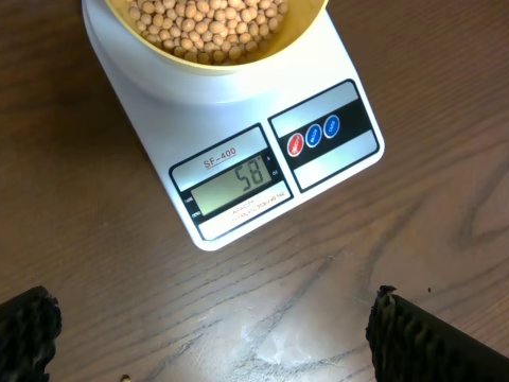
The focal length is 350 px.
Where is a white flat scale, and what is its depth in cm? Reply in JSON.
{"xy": [146, 117], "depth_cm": 21.4}
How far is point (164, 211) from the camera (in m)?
0.237
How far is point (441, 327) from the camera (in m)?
0.075
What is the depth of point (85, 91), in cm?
23.2
